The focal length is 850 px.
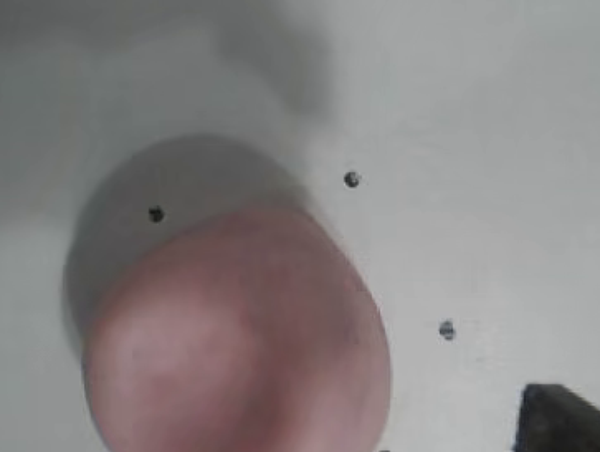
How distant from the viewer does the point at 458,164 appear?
215 millimetres

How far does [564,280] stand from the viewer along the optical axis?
22.1 centimetres

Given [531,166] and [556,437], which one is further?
[531,166]

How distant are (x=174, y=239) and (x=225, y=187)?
2.2cm

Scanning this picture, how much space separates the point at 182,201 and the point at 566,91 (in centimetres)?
9.9

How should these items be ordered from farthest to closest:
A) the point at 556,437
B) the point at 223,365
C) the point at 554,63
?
the point at 554,63 → the point at 223,365 → the point at 556,437

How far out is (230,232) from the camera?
0.19 metres

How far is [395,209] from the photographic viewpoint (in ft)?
0.70

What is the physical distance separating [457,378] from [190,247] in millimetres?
81

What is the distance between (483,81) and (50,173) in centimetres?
10.9

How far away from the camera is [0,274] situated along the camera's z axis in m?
0.21

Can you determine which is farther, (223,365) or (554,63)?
(554,63)

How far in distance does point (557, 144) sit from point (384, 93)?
4.5cm

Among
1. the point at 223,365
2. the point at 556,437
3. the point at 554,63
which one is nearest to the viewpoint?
the point at 556,437

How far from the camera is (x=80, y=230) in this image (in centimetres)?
20.9

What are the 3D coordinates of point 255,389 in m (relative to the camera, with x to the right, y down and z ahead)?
(-0.009, 0.034, 0.177)

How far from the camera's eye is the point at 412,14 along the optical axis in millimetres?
209

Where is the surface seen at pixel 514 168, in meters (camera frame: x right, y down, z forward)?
(0.053, -0.014, 0.216)

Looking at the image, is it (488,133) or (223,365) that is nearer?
(223,365)

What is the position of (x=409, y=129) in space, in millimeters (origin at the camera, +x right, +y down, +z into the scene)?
(27, -24, 213)

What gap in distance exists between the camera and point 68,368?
213mm

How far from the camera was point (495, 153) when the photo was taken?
21.5 centimetres

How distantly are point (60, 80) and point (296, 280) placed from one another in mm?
78
